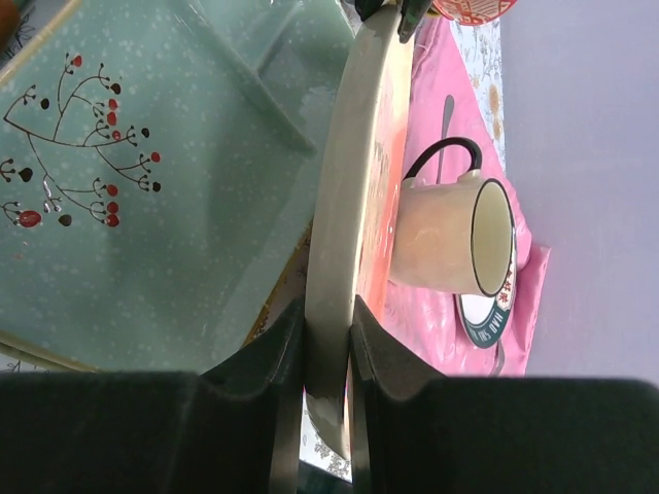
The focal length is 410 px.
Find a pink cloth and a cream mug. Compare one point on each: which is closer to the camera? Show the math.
Pink cloth: pixel (422, 319), depth ≈ 38.4 cm
Cream mug: pixel (454, 226), depth ≈ 27.9 cm
Compare the depths: 27.9 < 38.4
Closer to the camera: cream mug
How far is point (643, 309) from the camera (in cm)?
53.8
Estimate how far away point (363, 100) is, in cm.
11.2
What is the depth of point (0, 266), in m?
0.131
